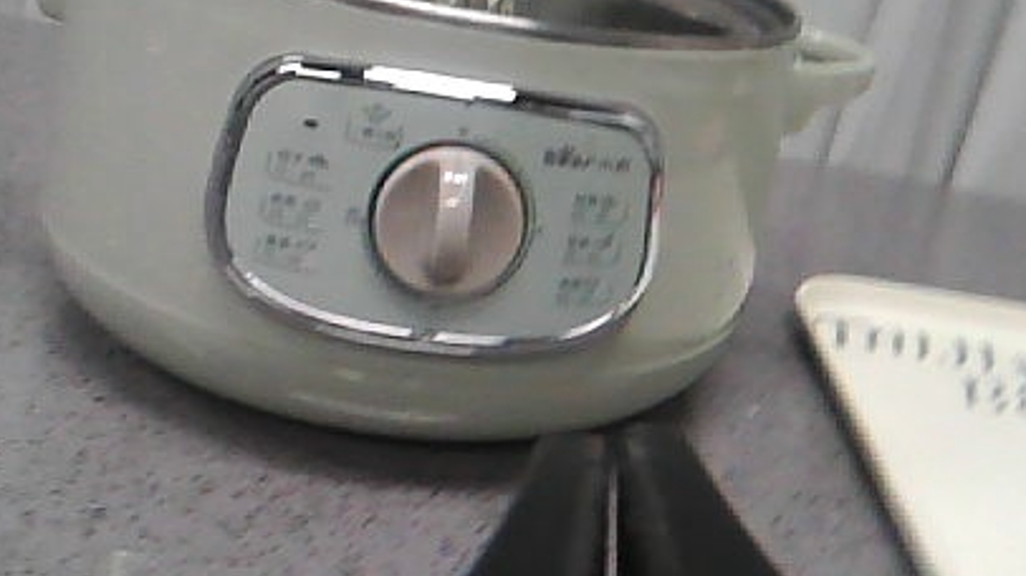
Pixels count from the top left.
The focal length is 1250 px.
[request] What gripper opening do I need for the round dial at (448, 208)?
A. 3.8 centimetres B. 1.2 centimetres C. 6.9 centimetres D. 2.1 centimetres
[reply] A
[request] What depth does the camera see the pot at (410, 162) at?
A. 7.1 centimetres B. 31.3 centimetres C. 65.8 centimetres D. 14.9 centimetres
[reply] B
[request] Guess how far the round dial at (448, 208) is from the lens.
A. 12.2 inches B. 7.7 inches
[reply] A
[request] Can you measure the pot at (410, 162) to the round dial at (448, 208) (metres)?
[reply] 0.015 metres
